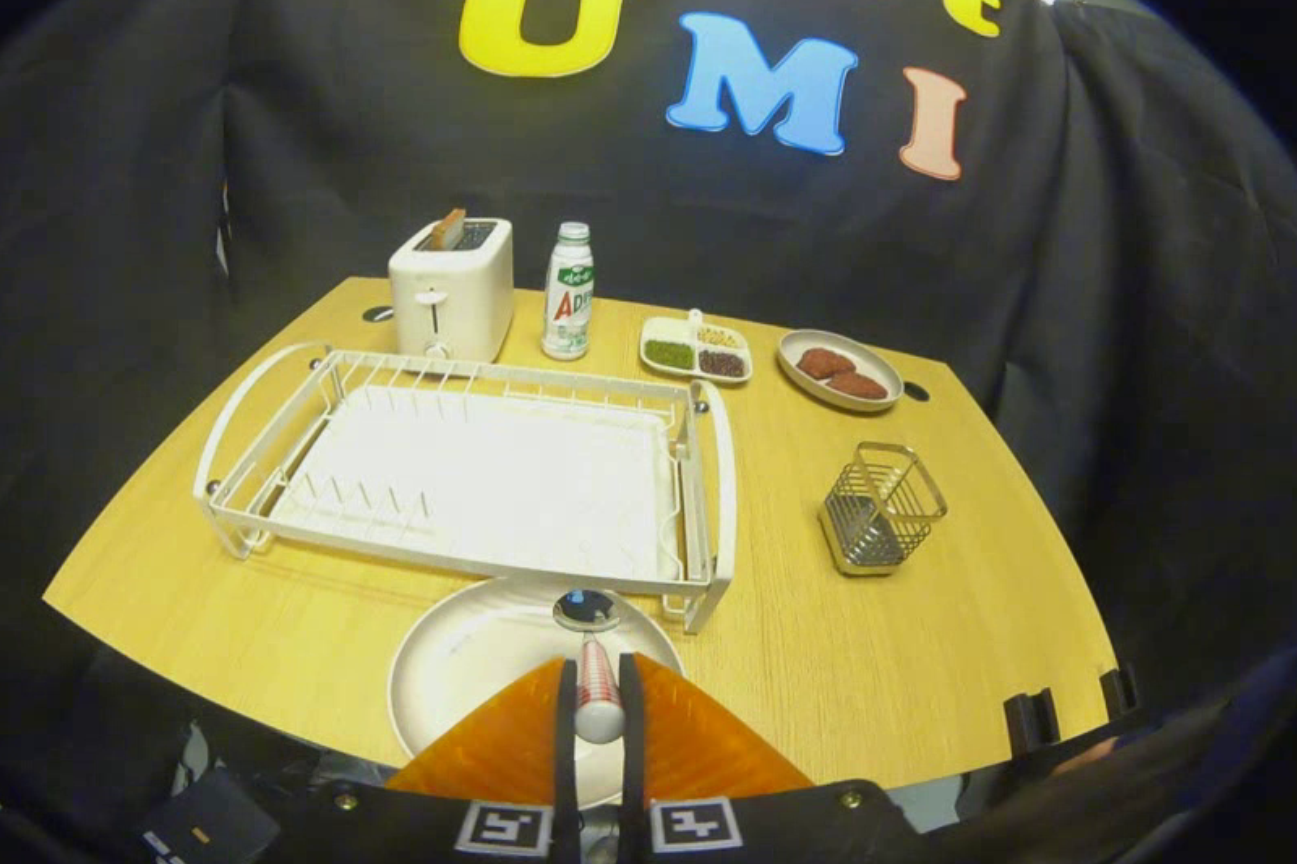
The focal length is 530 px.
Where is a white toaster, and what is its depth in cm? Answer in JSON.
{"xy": [451, 289], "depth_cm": 54.1}
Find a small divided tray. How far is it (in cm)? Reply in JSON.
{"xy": [694, 352], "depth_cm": 71.6}
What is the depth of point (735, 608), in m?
0.401
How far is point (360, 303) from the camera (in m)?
0.774
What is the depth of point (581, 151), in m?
0.797
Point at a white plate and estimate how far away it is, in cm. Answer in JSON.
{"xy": [464, 657], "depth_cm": 32.9}
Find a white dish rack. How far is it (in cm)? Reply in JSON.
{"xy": [480, 469], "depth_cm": 49.5}
